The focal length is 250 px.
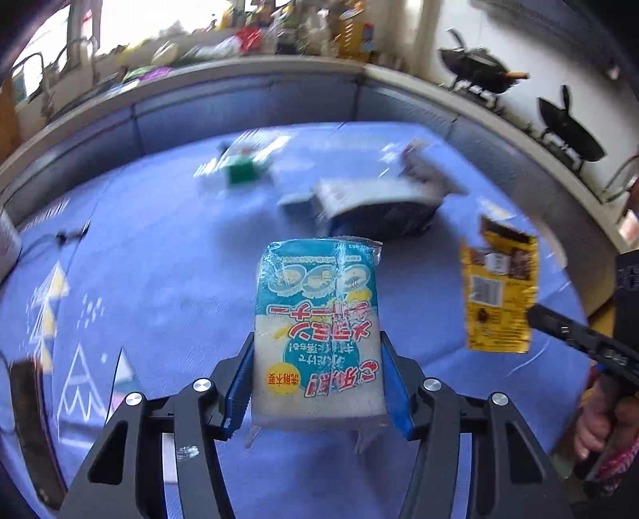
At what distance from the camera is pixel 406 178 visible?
22.6cm

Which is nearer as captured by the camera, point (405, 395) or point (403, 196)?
point (405, 395)

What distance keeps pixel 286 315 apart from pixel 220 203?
188 millimetres

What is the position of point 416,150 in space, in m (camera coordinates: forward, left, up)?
(0.195, -0.094, 0.117)

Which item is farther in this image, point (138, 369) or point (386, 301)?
point (386, 301)

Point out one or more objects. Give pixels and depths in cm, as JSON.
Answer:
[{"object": "bottle", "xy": [240, 168], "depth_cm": 19.7}, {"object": "dark carton", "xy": [380, 212], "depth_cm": 19.9}, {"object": "white sponge pack", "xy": [320, 323], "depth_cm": 10.8}]

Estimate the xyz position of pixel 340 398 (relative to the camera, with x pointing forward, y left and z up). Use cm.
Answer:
(9.4, -1.0, -5.2)

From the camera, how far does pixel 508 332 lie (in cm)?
14.1

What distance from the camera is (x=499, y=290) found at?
0.150m

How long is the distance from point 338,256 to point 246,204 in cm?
16.2

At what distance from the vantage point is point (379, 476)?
0.388ft

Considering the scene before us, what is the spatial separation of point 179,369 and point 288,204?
0.190m

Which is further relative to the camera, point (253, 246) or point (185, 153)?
point (185, 153)

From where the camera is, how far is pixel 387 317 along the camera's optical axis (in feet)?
0.621

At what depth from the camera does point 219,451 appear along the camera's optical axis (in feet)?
0.393

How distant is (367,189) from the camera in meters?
0.202

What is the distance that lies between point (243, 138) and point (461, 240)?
14.29 inches

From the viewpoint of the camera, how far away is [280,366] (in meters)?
0.100
